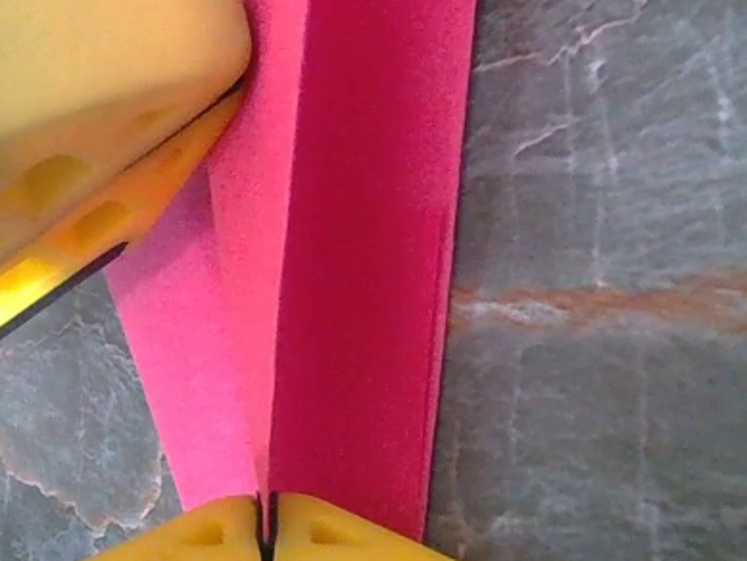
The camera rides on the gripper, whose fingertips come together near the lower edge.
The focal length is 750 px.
The pink paper at pixel (281, 302) - up or down from the tool axis in the wrist image?
=> up
What forward advance puts the fingertips level with the pink paper at pixel (281, 302), in centimeters? Leave out the unit.
=> 0.9
